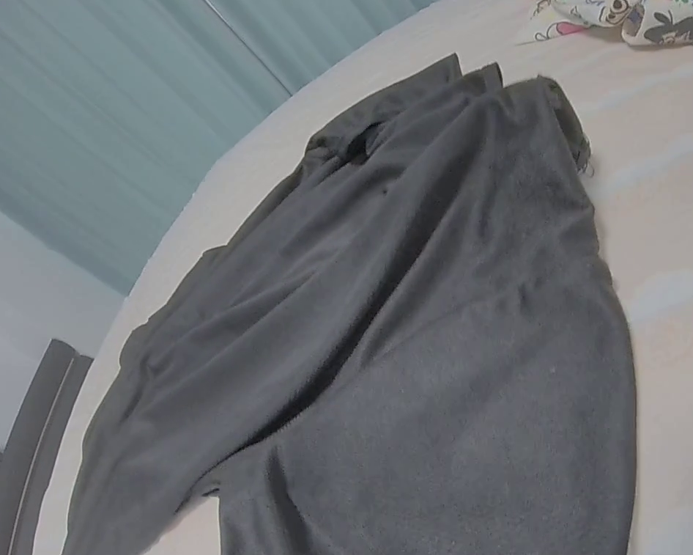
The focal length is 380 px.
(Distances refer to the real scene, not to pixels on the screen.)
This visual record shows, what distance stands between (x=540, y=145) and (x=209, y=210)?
2.467 ft

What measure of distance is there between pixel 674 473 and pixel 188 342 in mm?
363

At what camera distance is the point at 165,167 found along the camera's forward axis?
1.913 metres

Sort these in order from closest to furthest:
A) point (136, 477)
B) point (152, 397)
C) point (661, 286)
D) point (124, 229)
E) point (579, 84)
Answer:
point (661, 286), point (579, 84), point (136, 477), point (152, 397), point (124, 229)

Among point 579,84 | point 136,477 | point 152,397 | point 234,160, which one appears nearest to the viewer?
point 579,84

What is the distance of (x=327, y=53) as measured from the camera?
153.6 cm

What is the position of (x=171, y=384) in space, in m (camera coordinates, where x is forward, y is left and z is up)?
(0.331, 0.160, -0.086)

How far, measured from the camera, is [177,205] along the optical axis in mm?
2056

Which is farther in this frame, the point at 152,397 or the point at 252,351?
the point at 152,397

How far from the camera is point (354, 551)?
0.108 metres

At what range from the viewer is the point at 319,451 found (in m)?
0.147

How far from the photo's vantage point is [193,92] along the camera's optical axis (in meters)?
1.665

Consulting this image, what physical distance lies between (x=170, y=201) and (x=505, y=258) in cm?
218.1

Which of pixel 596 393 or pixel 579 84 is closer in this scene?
pixel 596 393

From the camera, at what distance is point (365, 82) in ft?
2.123

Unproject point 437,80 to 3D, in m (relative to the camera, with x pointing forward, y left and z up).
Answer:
(0.305, -0.066, 0.166)

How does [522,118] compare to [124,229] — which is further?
[124,229]

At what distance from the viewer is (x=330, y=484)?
13.4 cm

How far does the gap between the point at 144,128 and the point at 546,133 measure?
204.0 cm

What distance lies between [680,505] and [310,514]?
0.129m

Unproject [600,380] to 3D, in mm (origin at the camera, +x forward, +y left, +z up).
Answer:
(90, -73, -27)

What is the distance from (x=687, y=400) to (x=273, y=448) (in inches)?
6.66

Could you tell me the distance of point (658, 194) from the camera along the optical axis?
0.128 m
